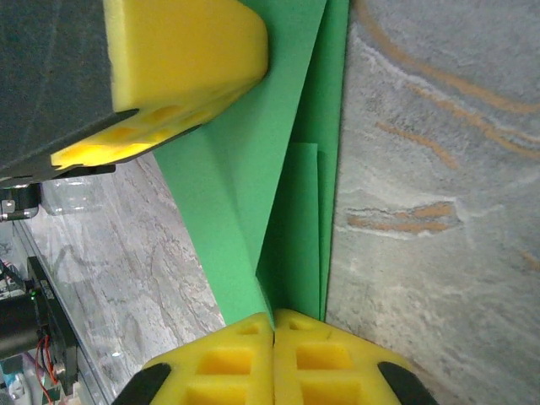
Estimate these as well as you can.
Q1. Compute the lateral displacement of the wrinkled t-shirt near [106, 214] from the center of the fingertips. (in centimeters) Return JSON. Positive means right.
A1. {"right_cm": null}

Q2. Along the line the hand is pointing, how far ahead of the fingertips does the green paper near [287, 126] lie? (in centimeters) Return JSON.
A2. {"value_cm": 1.4}

